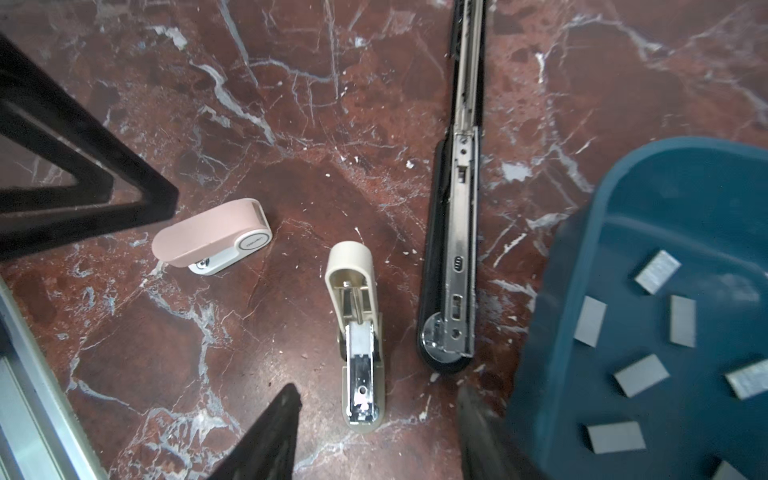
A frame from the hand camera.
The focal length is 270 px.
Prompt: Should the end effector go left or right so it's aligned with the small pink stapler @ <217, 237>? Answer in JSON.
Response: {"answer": "left"}

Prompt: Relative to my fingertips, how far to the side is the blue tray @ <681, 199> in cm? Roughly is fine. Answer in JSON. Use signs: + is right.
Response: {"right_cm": 18}

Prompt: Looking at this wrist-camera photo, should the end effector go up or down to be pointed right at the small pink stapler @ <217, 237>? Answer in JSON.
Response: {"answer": "up"}

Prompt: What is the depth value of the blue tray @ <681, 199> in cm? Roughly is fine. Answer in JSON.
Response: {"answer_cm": 15}

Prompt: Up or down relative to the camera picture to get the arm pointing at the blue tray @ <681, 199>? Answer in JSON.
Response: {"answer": "up"}

